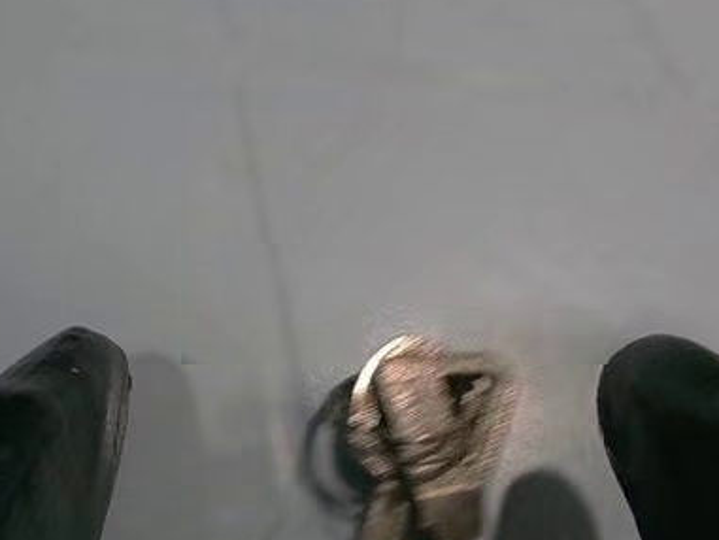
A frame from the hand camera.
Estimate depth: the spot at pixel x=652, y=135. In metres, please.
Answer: 0.167 metres
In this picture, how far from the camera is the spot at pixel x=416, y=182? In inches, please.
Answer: 5.6 inches
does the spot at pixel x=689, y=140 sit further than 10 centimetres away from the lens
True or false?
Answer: true
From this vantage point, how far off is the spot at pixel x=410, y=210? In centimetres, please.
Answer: 13.8 centimetres
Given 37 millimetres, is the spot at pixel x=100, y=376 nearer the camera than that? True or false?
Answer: false
